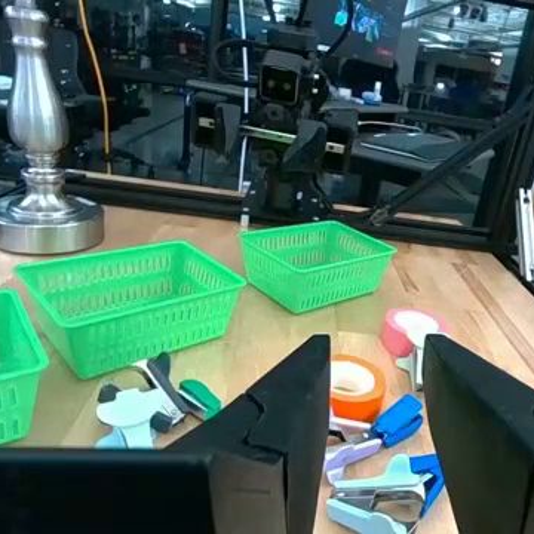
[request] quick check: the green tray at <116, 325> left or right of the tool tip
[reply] Pretty sure it's left.
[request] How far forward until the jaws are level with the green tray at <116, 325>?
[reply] 22.1 centimeters ahead.
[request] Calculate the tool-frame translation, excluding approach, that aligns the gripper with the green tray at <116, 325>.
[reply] The gripper should go 16.9 centimeters left and 10.2 centimeters down.
